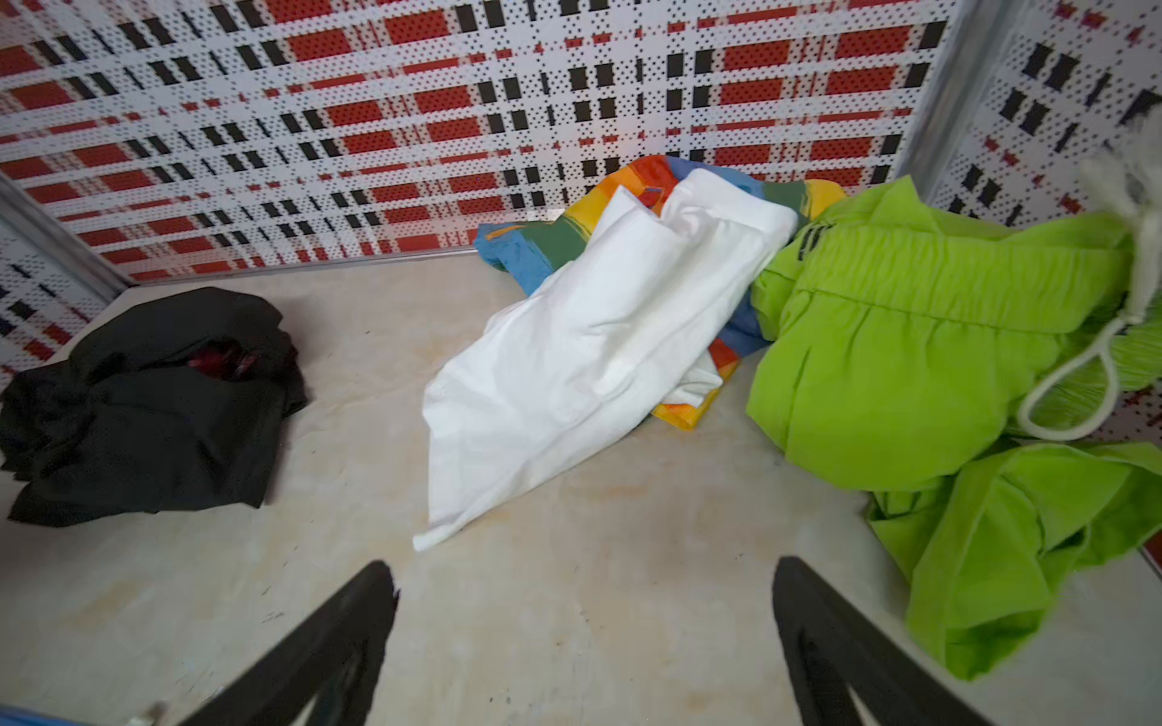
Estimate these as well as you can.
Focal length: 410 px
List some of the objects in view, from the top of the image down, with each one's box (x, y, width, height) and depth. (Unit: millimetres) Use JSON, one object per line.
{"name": "colorful striped cloth", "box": [474, 155, 370, 275], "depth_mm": 477}
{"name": "white cloth", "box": [413, 170, 384, 380], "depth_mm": 330}
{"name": "lime green shorts", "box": [747, 178, 382, 314], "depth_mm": 245}
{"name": "black cloth", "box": [0, 287, 306, 239], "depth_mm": 366}

